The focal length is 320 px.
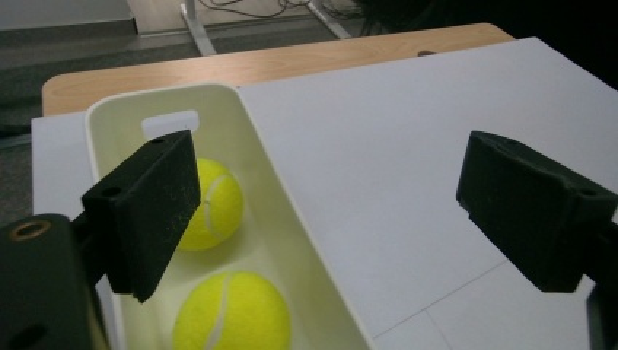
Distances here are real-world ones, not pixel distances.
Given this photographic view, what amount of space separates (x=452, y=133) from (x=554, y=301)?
20.2 cm

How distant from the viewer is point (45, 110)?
1.123 ft

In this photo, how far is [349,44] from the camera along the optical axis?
1.740 ft

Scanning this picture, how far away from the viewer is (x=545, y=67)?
1.785 ft

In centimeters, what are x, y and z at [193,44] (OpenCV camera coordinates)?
(-60.2, -68.0, 163.7)

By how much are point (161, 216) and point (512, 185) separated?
0.087m

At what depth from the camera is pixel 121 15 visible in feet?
5.077

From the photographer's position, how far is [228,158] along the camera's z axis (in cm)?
26.7

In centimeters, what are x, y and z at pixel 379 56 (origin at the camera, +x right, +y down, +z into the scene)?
(11.7, -19.7, 52.1)

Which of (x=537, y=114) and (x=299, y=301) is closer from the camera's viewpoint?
(x=299, y=301)

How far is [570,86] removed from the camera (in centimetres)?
51.6

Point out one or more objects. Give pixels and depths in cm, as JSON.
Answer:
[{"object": "bin", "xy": [292, 199], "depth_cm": 17.7}]

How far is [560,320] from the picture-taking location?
25.9 cm

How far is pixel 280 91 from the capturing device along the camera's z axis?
38.9cm

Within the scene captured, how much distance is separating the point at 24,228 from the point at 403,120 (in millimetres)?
378

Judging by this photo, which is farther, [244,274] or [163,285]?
[163,285]

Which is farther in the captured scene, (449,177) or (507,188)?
(449,177)

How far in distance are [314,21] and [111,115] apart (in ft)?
6.747
